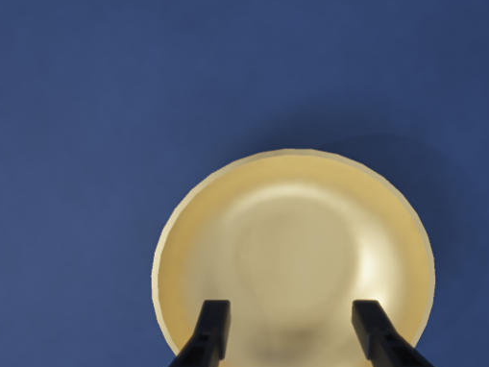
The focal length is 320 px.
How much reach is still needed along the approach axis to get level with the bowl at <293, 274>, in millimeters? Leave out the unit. 94
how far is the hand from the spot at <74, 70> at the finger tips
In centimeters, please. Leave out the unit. 17.6
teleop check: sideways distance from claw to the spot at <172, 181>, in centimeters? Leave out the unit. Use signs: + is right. -6.5
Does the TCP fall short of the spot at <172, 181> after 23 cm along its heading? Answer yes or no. no
